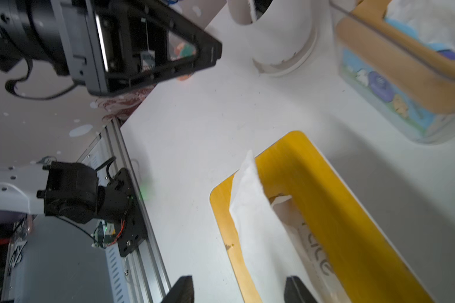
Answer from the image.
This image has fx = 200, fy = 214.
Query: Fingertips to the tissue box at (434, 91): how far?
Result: 238 mm
